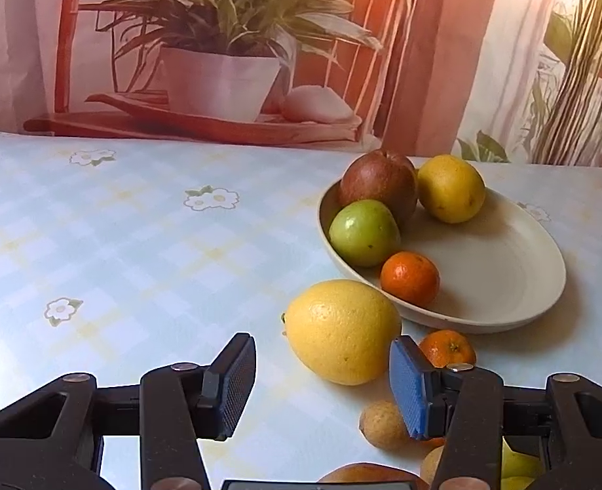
Along the camera's viewing axis, the surface at 133,357 is 26.0 centimetres out.
The camera sees the surface at 219,104 at a depth of 56.6 centimetres.
The scene depth at the surface at 517,368 is 28.7 centimetres.
